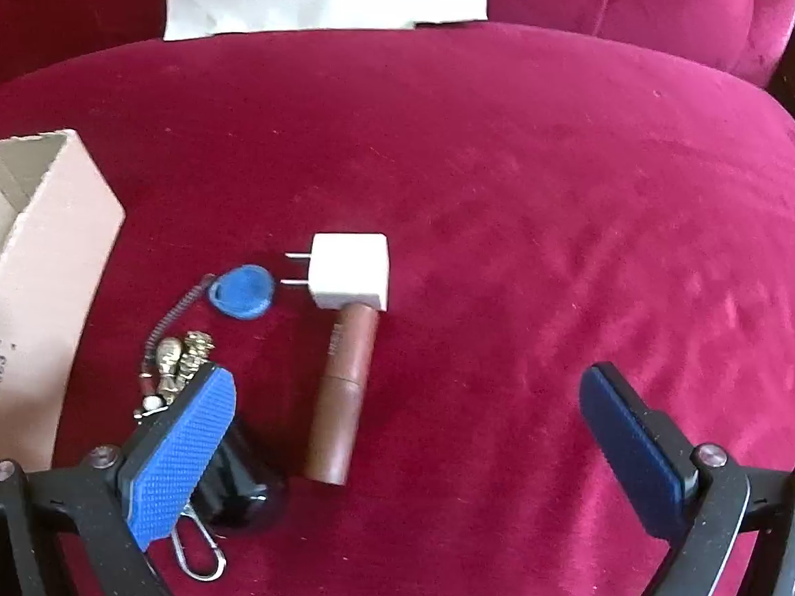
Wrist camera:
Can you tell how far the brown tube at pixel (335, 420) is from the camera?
0.147 m.
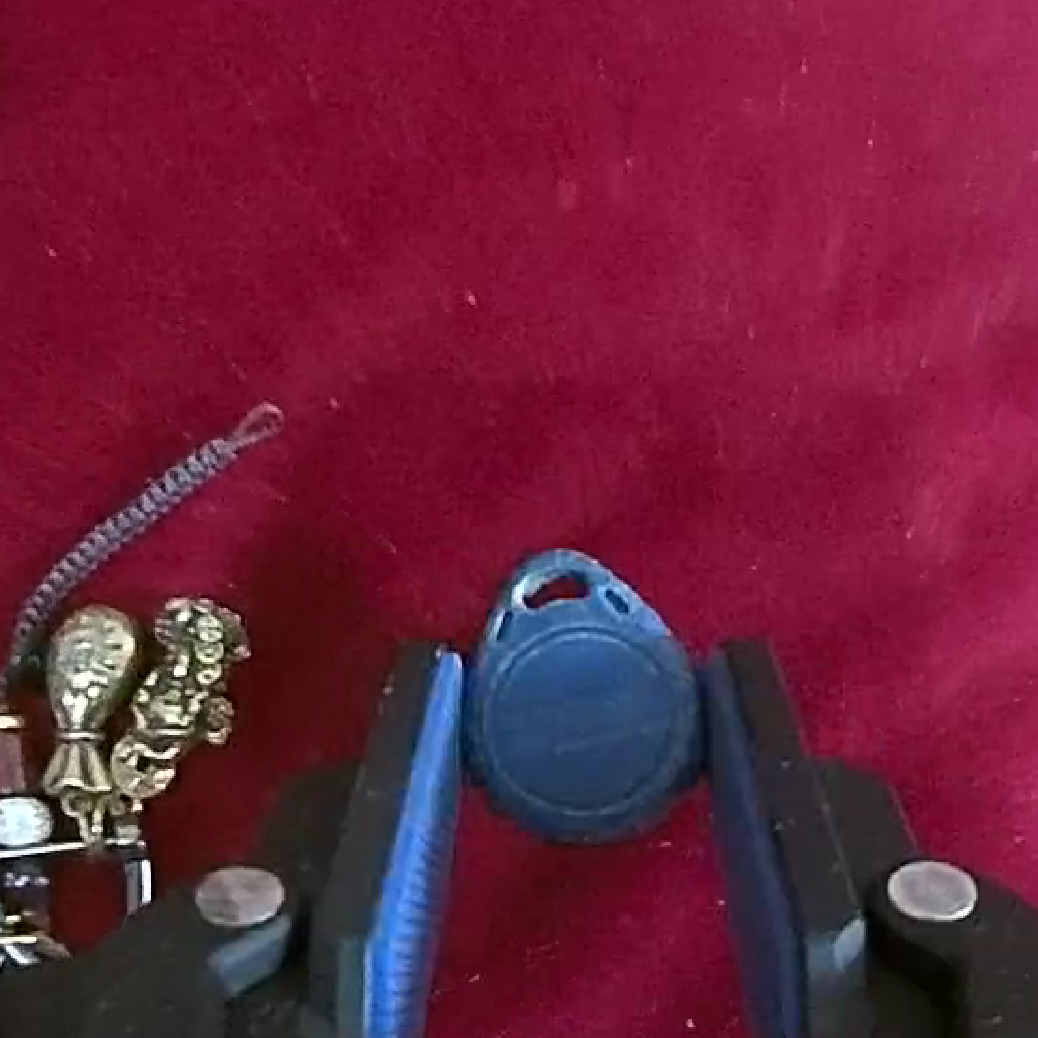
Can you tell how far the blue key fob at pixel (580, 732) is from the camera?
0.107 m.
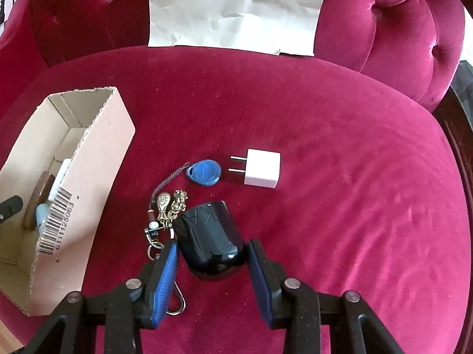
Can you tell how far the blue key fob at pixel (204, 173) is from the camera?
0.196 m.
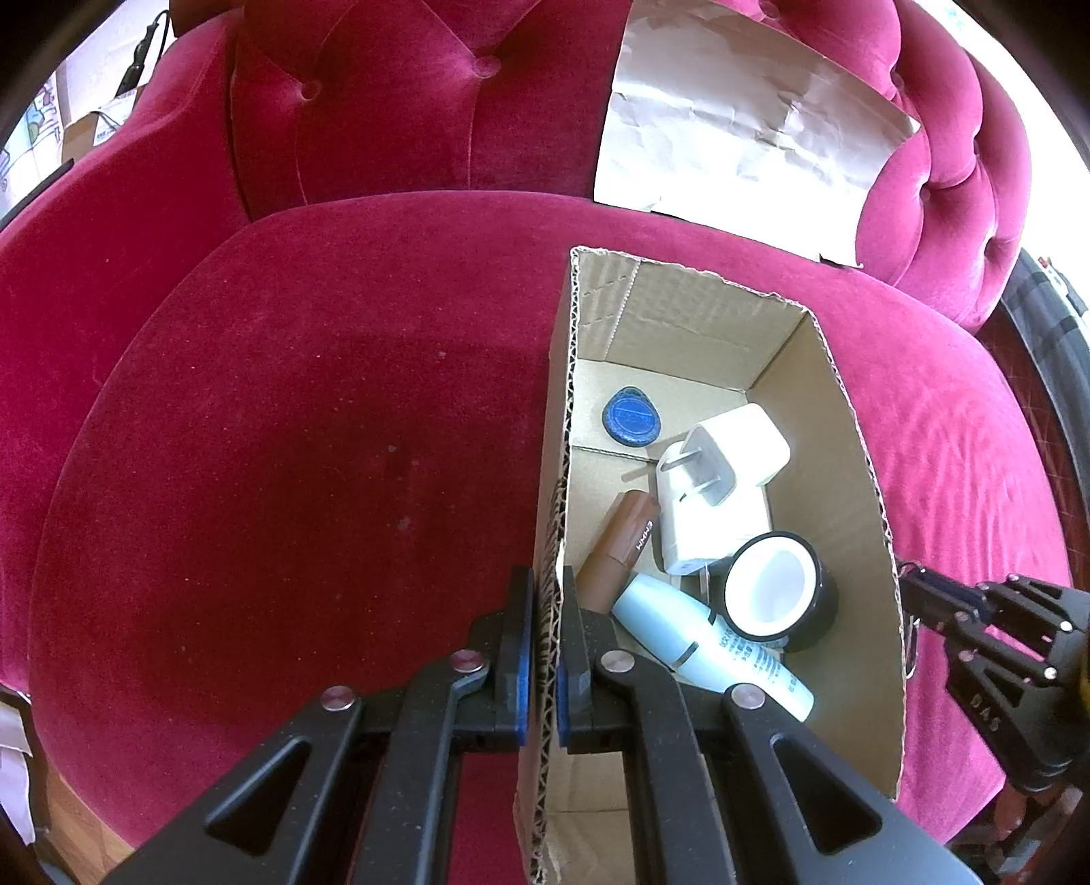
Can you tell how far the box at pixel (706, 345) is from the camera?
0.189 m.
